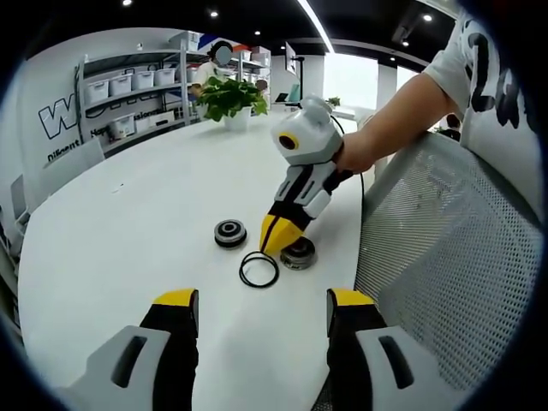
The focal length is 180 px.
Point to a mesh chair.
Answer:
[428, 258]

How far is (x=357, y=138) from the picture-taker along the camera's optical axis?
0.23 metres

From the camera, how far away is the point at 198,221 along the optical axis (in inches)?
10.86

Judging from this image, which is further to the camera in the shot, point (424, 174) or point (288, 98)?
point (288, 98)

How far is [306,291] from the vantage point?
0.597ft

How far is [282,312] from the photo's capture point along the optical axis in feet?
0.53

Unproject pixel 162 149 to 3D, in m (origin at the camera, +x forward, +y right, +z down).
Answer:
(0.658, -0.476, -0.257)

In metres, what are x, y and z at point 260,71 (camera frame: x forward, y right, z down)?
(3.650, -0.274, -3.479)

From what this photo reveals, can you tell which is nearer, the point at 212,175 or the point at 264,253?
the point at 264,253

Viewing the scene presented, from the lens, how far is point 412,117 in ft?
0.62

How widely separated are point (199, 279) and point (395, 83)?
586.8 centimetres

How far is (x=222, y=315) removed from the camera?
0.512 feet

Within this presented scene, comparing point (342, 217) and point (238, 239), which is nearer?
point (238, 239)

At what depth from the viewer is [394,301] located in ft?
0.56

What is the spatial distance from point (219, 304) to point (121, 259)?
0.18 meters

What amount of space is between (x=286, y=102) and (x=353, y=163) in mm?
2076

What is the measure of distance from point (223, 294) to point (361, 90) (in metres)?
5.52

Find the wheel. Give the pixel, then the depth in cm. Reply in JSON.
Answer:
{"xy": [229, 234], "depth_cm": 22.6}

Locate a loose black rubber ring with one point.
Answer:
[259, 270]

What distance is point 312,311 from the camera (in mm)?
162
